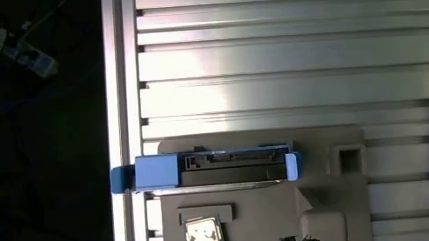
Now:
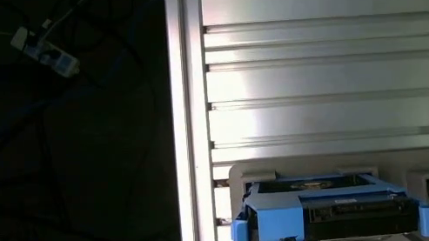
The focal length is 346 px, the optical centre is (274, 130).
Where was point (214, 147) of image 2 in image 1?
[146, 124]
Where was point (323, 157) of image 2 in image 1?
[249, 133]
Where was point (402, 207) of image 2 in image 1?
[273, 156]
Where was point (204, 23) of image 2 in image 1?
[138, 6]
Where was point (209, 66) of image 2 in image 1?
[143, 47]
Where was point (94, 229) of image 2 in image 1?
[69, 229]
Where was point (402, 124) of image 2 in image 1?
[326, 102]
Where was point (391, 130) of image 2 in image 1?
[315, 108]
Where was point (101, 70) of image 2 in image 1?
[79, 71]
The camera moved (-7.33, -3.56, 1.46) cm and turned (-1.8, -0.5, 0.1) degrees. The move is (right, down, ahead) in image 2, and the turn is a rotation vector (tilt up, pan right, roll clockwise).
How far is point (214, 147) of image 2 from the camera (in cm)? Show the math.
In image 1: (146, 124)
Lens distortion: small
With the camera's turn undone = (146, 124) rotated by (1.8, 0.5, -0.1) degrees = (149, 113)
Disparity in x = 149 − 214 = -65 px
Pixels from centre = 149 − 274 = -125 px
Depth = (focal length × move right − pixels from centre × move ahead) / disparity = (346 × (-7.33) − (-125) × 1.46) / (-65) = (-2536.18 − (-182.5)) / (-65) = -2353.68 / (-65) = 36.2 cm
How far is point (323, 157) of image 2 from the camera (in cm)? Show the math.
In image 1: (249, 133)
Lens distortion: small
With the camera's turn undone = (249, 133) rotated by (1.8, 0.5, -0.1) degrees = (252, 122)
Disparity in x = 252 − 323 = -71 px
Pixels from centre = 252 − 274 = -22 px
Depth = (focal length × move right − pixels from centre × move ahead) / disparity = (346 × (-7.33) − (-22) × 1.46) / (-71) = (-2536.18 − (-32.12)) / (-71) = -2504.06 / (-71) = 35.3 cm
